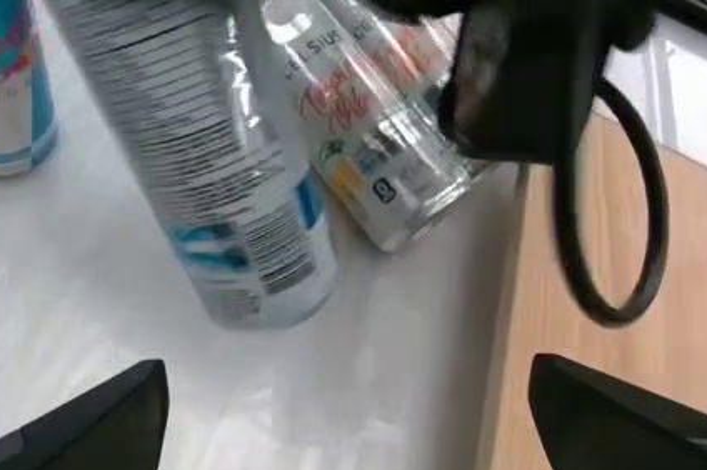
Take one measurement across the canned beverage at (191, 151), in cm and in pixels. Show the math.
Real size ≈ 4.8 cm
Edge pixels: (138, 179), (279, 107)
Apparent size = √((279 - 138)² + (179 - 107)²) = 158 px
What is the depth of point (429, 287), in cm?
29.7
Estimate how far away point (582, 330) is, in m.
0.256
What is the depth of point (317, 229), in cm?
18.5
